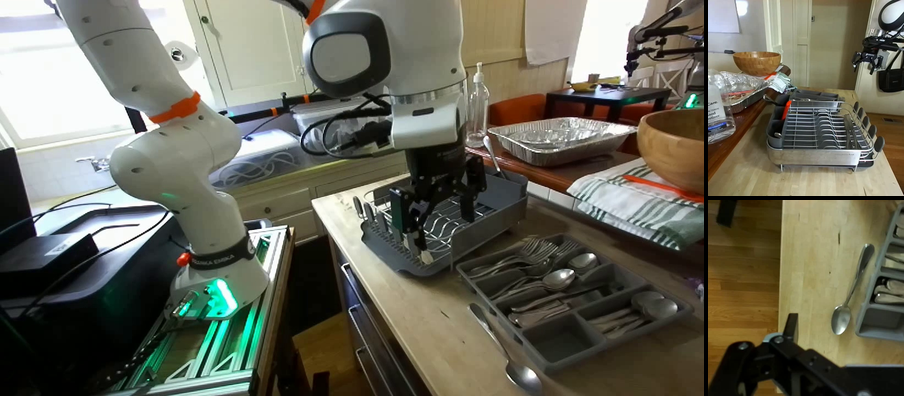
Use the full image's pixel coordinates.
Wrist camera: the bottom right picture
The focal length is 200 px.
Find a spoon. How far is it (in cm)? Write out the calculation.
Location: (851, 291)
Endpoints: (835, 334), (866, 244)
Size in pixels = √((866 − 835)² + (334 − 244)²) = 95 px
True size ≈ 19.4 cm
Distance from the camera = focal length × true size / size in pixels = 200 × 19.4 / 95 = 40.8 cm
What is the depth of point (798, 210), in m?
0.341
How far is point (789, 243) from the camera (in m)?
0.361
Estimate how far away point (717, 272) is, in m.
1.232
